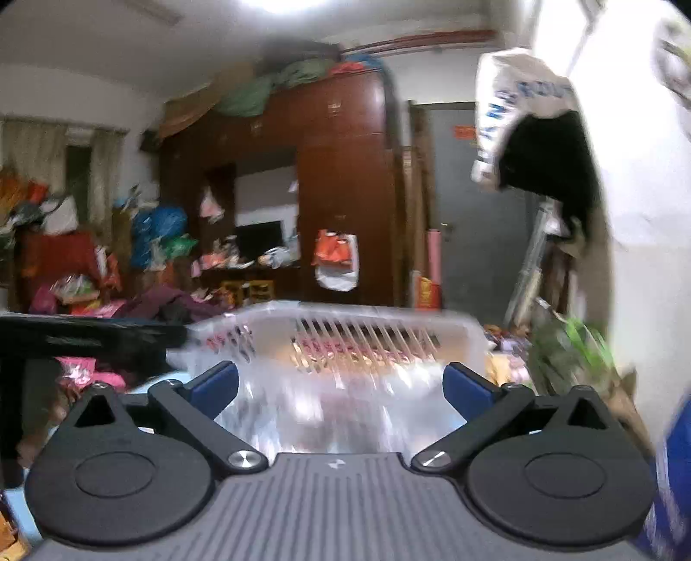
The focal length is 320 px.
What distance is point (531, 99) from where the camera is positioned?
913 mm

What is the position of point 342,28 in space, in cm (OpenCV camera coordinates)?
(-3.6, -259.5, 241.4)

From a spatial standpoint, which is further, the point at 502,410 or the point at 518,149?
the point at 518,149

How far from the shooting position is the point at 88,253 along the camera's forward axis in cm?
242.4

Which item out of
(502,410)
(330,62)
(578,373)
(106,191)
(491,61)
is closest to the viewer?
(502,410)

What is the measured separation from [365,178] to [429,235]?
0.715m

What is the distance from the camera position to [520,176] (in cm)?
96.4

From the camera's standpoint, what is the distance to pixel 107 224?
285.2 centimetres

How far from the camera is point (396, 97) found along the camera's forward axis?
255.6 centimetres

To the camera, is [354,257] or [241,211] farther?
[241,211]

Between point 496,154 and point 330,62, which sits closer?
point 496,154

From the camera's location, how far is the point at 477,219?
2.367 m

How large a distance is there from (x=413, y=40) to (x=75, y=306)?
3855 millimetres

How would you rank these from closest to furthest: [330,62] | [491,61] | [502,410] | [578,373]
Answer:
[502,410] < [578,373] < [491,61] < [330,62]

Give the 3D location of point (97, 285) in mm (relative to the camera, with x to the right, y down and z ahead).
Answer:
(-2454, -51, 2500)

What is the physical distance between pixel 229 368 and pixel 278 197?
128.28 inches

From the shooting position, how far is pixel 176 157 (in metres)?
2.994

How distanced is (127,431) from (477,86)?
10.347 ft

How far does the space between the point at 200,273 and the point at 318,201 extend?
4.738 feet

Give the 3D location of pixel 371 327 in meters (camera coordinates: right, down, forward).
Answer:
(0.028, 0.041, 0.359)

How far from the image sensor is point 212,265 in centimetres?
298.1

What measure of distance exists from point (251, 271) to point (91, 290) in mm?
1585

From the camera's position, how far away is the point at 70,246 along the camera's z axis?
2.186 m
